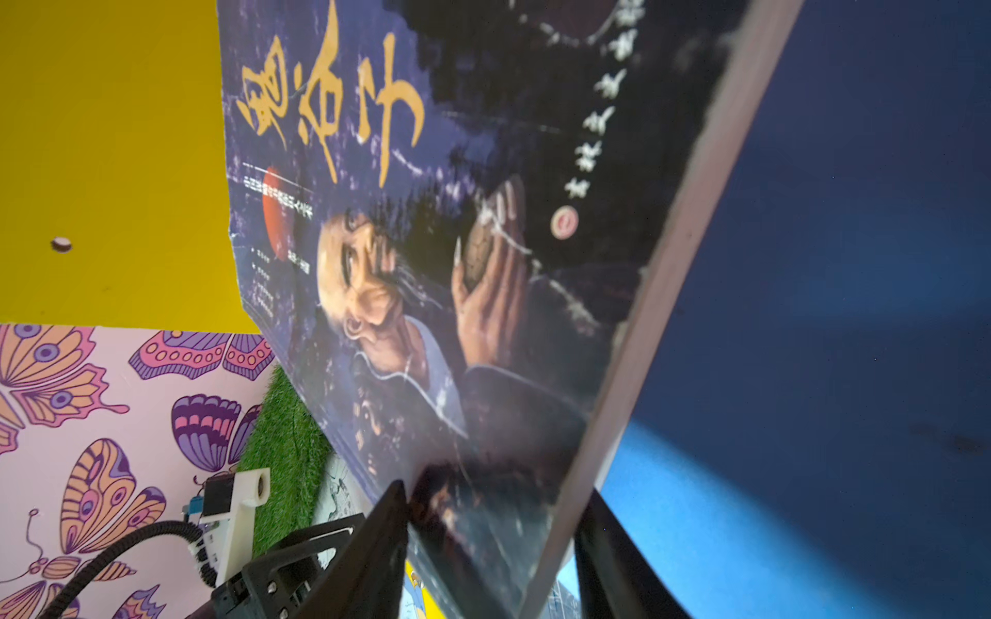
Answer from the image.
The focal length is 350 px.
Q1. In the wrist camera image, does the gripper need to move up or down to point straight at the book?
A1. Up

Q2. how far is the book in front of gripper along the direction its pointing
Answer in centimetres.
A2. About 1.1 centimetres

